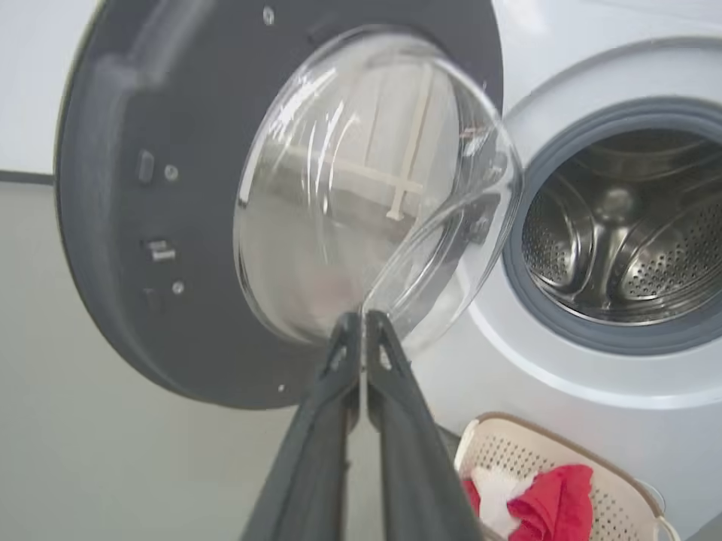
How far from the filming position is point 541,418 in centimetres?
62.1

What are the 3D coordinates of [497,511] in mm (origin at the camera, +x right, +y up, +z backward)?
(213, -375, -540)

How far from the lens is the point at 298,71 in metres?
0.254

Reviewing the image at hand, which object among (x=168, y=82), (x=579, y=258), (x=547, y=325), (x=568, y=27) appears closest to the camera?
(x=168, y=82)

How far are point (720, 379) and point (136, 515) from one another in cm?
87.0

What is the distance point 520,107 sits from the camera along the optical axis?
52.1 centimetres

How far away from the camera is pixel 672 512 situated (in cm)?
54.9

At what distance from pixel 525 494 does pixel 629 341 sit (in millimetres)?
284

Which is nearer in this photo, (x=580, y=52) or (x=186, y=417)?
(x=580, y=52)

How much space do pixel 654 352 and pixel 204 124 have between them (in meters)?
0.646

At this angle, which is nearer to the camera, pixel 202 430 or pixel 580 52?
pixel 580 52

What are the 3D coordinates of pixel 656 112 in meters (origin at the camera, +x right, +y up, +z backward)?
(0.370, 0.199, -0.450)

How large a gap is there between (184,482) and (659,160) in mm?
1075

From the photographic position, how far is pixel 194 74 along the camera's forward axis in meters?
0.213

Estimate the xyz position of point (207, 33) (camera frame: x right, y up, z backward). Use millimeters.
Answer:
(-86, 133, -208)

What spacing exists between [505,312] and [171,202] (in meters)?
0.550

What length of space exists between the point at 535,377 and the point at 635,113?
0.415 meters

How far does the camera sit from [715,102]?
1.371ft

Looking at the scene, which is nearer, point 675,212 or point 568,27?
point 568,27

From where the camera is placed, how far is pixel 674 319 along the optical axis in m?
0.514

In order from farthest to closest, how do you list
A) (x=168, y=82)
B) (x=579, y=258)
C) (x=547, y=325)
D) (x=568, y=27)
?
(x=579, y=258), (x=547, y=325), (x=568, y=27), (x=168, y=82)

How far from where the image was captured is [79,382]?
701mm

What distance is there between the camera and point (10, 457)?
549mm
